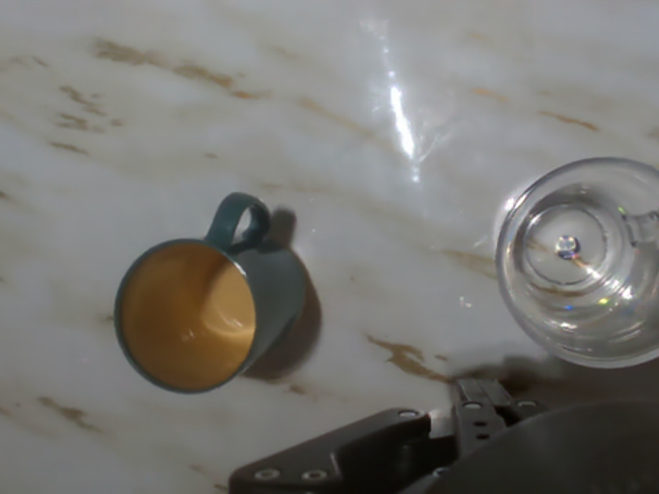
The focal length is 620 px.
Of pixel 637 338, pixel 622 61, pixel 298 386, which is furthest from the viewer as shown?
pixel 298 386

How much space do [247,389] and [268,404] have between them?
0.060 feet

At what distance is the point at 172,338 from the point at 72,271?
12.6 centimetres

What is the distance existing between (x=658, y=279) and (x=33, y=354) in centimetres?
44.4

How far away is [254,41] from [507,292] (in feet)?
0.832

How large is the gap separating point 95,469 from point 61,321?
11.4 centimetres

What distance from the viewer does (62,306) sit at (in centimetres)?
47.4

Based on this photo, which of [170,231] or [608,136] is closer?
[608,136]

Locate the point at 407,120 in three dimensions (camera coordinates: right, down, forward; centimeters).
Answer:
(5.1, -8.4, 40.7)

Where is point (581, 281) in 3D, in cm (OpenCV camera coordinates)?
(15.9, 2.2, 38.2)

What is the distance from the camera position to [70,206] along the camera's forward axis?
18.32 inches

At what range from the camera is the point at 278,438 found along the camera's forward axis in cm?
44.5

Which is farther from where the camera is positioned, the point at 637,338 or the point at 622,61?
the point at 622,61

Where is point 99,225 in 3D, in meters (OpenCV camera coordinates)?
(-0.165, -0.015, 0.462)

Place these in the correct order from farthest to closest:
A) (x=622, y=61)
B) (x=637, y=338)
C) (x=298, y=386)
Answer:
(x=298, y=386)
(x=622, y=61)
(x=637, y=338)

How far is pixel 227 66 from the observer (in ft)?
1.413

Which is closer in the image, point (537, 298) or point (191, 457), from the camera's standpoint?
point (537, 298)

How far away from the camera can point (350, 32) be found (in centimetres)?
41.1

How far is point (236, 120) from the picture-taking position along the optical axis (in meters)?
0.432

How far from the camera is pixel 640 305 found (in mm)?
381

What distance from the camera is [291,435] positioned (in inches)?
17.40

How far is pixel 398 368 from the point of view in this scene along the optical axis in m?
0.421

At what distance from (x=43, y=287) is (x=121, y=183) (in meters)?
0.100
